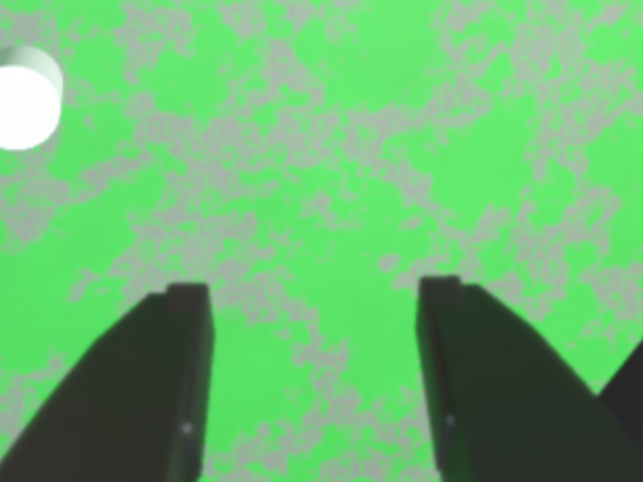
Q: what is distance between the spot at pixel (568, 128) and the cylinder near (16, 97)
In mm, please.
A: It's about 259 mm.
Q: what is distance between the spot at pixel (365, 21) and the spot at pixel (309, 219)
In mm, please.
A: It's about 97 mm.
Q: I want to know how far the cylinder near (16, 97) is from the camera. In mm, please.
A: 289 mm or so.
Q: What depth does the camera see the spot at pixel (568, 128) at? In mm, please.
A: It's about 400 mm away.
